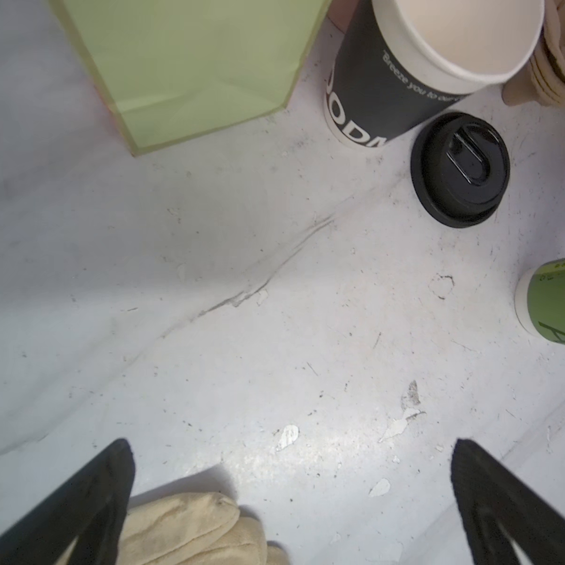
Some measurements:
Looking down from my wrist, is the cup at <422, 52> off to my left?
no
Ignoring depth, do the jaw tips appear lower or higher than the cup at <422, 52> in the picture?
lower
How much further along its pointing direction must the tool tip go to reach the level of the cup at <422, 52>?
10.1 centimeters
